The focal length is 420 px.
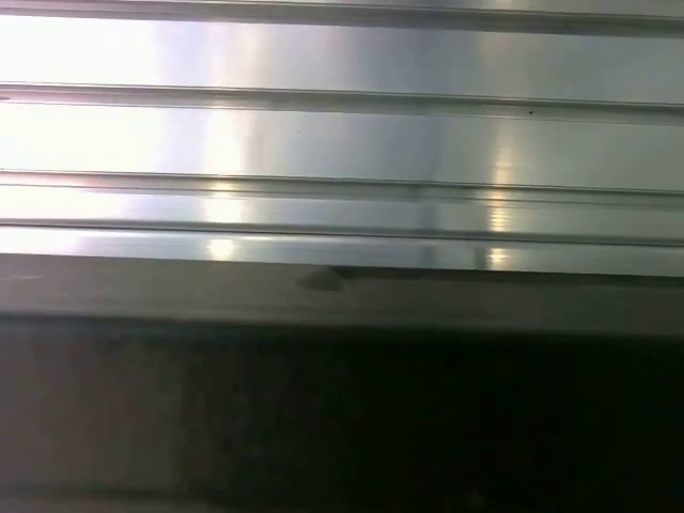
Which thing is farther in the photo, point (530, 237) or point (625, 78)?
point (530, 237)

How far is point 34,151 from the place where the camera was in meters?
0.200

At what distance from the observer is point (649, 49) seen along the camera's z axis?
0.194m

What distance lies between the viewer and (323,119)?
0.668ft

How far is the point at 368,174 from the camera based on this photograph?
20.8cm

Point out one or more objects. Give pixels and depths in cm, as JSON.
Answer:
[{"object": "slatted table", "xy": [322, 140], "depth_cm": 20.3}]

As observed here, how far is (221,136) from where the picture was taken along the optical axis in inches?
7.86

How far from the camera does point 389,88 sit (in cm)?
19.2

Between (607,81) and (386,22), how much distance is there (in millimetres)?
107

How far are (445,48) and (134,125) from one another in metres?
0.148

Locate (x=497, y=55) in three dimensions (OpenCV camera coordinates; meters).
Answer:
(0.071, -0.095, 0.192)

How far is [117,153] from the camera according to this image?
201mm

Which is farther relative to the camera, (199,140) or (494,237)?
(494,237)

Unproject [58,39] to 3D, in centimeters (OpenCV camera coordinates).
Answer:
(-12.8, -10.0, 18.8)

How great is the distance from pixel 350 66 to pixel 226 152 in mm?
70

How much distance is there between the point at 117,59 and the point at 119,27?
0.014 metres

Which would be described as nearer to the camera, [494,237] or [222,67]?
[222,67]

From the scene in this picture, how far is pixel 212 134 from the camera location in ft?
0.653
